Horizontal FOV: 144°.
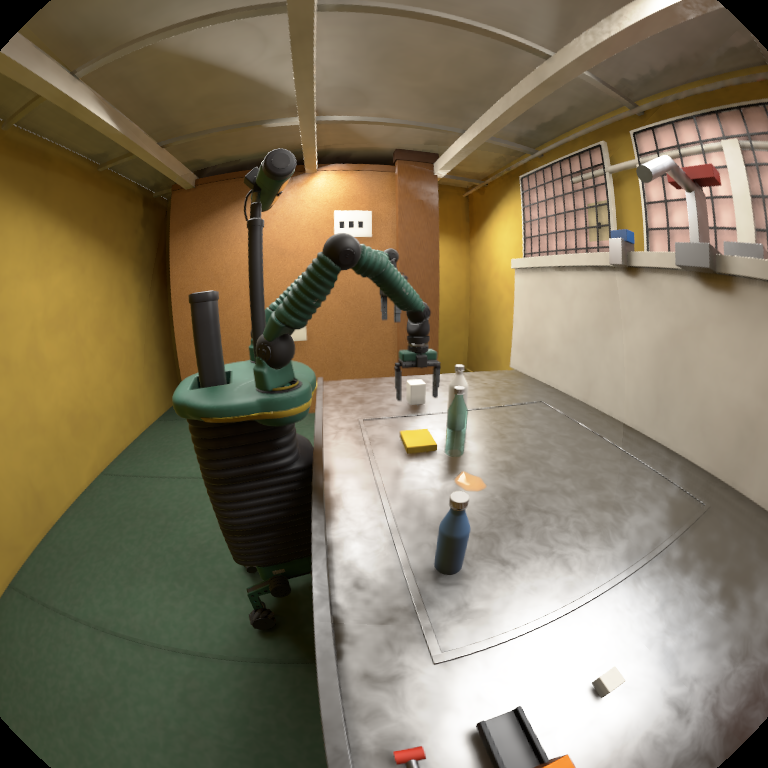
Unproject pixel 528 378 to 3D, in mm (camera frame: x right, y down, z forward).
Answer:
(888, -34, 1742)

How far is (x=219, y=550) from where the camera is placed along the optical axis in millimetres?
1431

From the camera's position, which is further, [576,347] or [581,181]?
[581,181]

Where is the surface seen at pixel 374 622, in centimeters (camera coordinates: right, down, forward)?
(-1.6, 39.4, 40.0)

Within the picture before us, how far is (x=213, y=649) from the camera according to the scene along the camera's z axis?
82.9cm

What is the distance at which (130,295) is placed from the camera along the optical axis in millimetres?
2572

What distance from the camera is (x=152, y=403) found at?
3.098m

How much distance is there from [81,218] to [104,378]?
1591 millimetres

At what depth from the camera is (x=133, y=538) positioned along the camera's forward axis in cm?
134.6

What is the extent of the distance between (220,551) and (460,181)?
448.9 centimetres

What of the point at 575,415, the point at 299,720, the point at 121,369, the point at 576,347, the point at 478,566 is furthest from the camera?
the point at 121,369

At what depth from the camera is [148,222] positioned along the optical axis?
2.711 metres

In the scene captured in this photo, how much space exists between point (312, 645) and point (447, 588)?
983 mm

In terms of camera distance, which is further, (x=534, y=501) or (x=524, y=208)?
(x=524, y=208)

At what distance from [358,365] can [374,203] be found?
1.821m

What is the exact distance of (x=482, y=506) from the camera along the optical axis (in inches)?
27.07

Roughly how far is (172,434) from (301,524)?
268.1cm

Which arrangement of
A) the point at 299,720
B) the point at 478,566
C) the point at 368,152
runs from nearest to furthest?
the point at 478,566
the point at 299,720
the point at 368,152

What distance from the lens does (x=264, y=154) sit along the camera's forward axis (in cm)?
250.1

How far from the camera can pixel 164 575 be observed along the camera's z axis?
1.156 meters

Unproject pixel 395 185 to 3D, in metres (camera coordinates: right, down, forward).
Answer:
(0.127, -2.186, 2.888)

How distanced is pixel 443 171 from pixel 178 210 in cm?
296.1

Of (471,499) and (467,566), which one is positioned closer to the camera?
(467,566)
